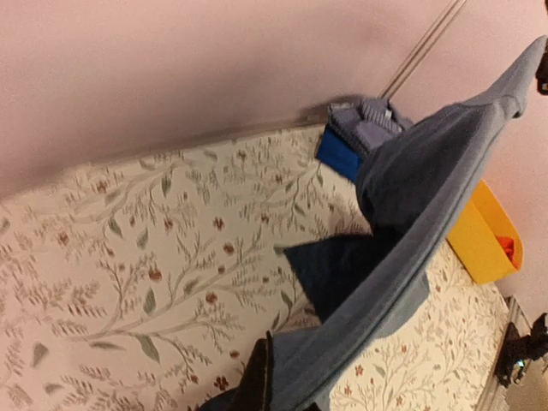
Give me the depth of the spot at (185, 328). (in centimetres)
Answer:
The estimated depth of the spot at (185, 328) from the camera is 30.5 centimetres.
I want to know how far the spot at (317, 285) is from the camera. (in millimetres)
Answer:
From the lens, the spot at (317, 285) is about 406 millimetres away.
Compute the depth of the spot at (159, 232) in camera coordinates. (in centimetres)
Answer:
The spot at (159, 232) lies at roughly 36.0 centimetres from the camera.
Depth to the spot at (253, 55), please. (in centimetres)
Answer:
In camera coordinates, the spot at (253, 55) has a depth of 40.4 centimetres.
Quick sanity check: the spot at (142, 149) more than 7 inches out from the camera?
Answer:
yep
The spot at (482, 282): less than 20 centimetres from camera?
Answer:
nope
